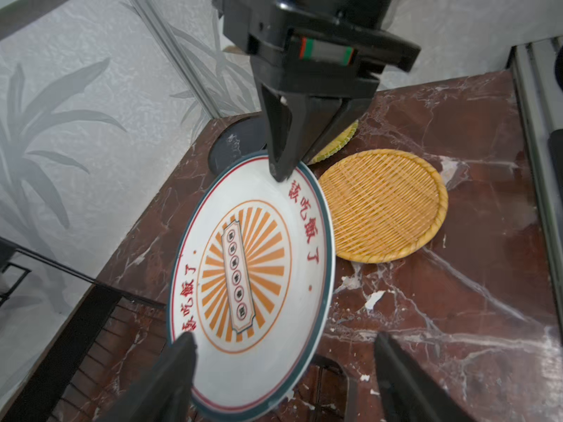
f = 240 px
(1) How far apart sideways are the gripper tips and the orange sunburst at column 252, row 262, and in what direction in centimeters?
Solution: left 2.6
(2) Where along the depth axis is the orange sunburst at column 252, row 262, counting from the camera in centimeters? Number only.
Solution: 18.5
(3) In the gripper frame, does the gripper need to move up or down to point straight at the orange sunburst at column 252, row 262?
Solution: down
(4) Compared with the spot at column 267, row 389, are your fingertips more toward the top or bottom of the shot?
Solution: top
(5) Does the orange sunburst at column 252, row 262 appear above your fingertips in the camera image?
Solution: yes
